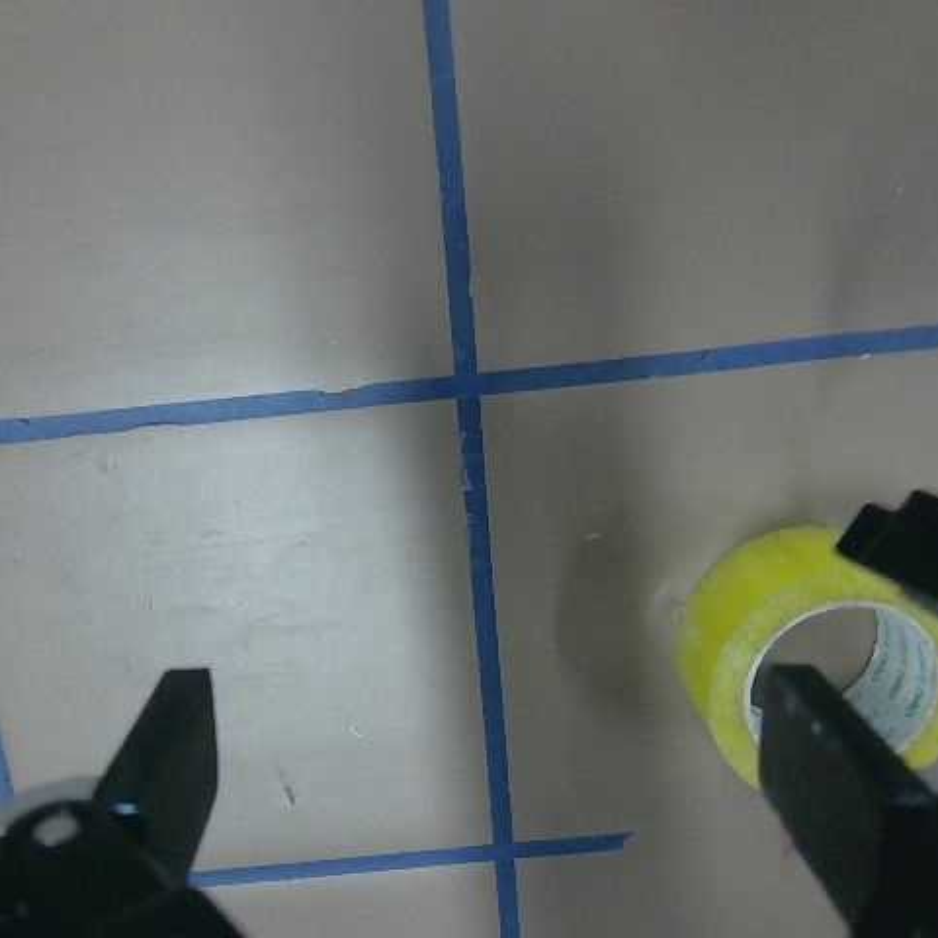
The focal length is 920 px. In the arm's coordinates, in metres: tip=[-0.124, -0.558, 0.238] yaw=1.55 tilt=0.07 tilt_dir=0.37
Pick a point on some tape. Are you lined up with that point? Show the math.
Tape: pixel (784, 577)
Going straight down, the gripper lands at: (444, 407)
Error right in the image ≈ 0.136 m
Error up in the image ≈ -0.065 m
Image right, in the arm's axes = (cos(yaw), sin(yaw)) = (cos(1.55), sin(1.55)) = (0.021, 1.000)
Image up, in the arm's axes = (-sin(yaw), cos(yaw)) = (-1.000, 0.021)
Move = error right · image right + error up · image up = 0.136 · (0.021, 1.000) + (-0.065) · (-1.000, 0.021) = (0.068, 0.135) m
Target = tip + move = (-0.124, -0.558) + (0.068, 0.135) = (-0.056, -0.423) m
Length of the move = √(0.068² + 0.135²) = 0.151 m
Lined up (within 0.02 m)? 0.151 ≥ 0.02, so no
